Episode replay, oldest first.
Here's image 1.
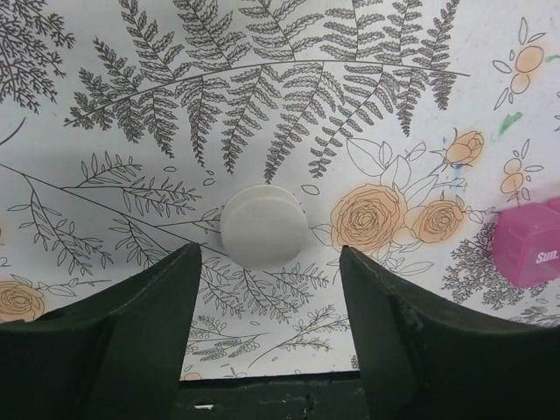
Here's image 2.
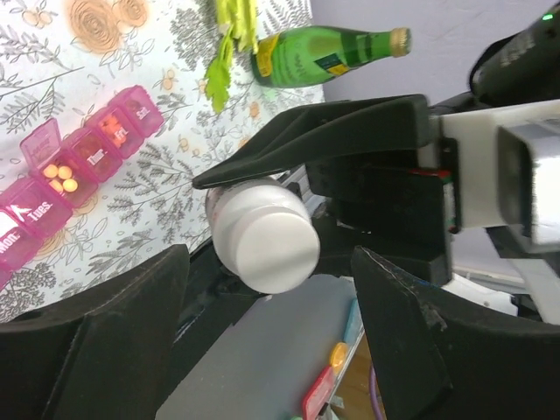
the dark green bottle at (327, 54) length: 19.0 centimetres.
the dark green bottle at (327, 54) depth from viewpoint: 38.0 centimetres.
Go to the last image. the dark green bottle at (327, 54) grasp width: 5.6 centimetres.
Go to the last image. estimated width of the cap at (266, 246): 4.0 centimetres.
